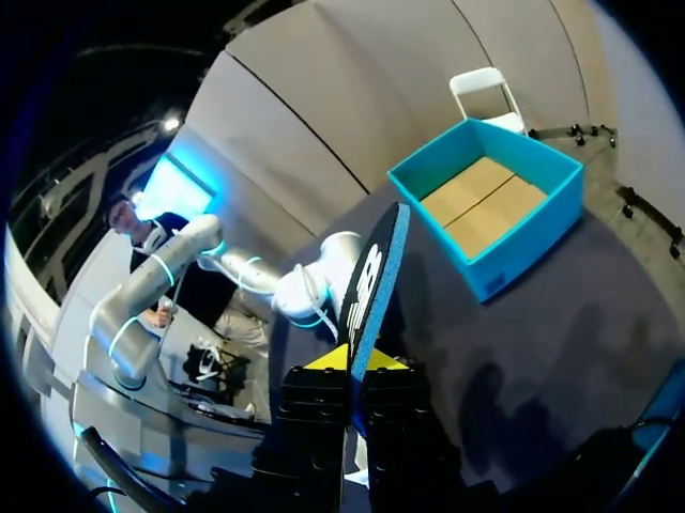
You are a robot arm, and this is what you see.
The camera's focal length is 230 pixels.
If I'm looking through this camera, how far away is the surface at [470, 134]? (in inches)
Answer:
19.4 inches
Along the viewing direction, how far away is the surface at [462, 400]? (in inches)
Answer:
11.8 inches
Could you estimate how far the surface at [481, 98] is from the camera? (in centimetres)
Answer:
117.6 centimetres
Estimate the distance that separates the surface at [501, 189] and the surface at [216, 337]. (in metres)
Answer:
3.376 metres
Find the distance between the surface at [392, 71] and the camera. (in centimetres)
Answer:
116.1 centimetres
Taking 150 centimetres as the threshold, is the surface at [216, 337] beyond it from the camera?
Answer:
Yes
